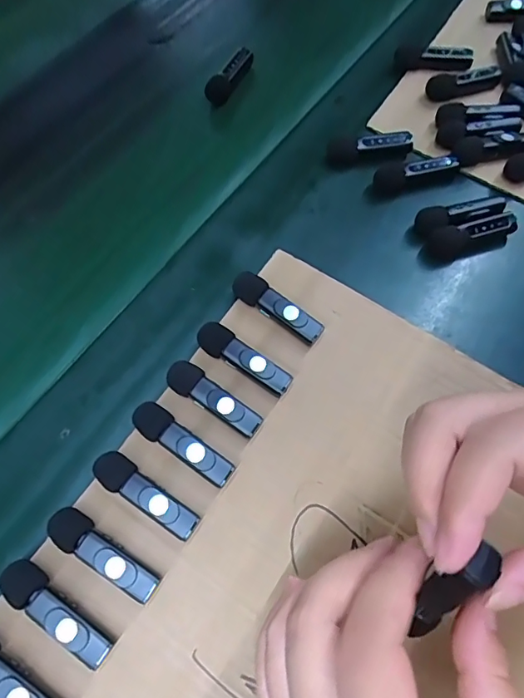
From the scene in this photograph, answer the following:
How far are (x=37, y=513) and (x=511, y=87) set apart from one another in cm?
46.1

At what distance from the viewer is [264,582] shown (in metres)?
0.262

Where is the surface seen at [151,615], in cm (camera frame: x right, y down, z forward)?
(-5.7, 13.7, 25.3)

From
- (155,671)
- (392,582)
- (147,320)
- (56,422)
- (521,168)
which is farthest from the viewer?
(521,168)

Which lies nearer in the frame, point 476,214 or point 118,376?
point 118,376

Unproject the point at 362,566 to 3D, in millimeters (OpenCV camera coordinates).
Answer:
(38, 83, 187)

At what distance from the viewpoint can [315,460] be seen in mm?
286

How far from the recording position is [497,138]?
1.224 feet

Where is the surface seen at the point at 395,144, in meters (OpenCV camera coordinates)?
(0.102, -0.156, 0.374)

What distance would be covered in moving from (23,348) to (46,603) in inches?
7.50

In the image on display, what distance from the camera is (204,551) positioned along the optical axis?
268mm

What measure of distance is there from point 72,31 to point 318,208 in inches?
21.98

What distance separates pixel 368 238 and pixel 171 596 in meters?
0.267

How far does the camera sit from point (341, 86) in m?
0.412

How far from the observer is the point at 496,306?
1.098 feet

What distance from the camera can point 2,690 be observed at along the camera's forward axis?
225 millimetres

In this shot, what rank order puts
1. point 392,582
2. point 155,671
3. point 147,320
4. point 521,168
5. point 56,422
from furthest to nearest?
point 521,168
point 147,320
point 56,422
point 155,671
point 392,582

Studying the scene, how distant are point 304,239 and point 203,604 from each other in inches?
9.49

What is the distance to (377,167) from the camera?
1.218 feet

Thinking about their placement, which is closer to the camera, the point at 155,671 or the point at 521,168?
the point at 155,671

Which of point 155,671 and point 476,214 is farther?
point 476,214

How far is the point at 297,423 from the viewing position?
0.295 meters

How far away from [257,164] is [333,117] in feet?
0.248
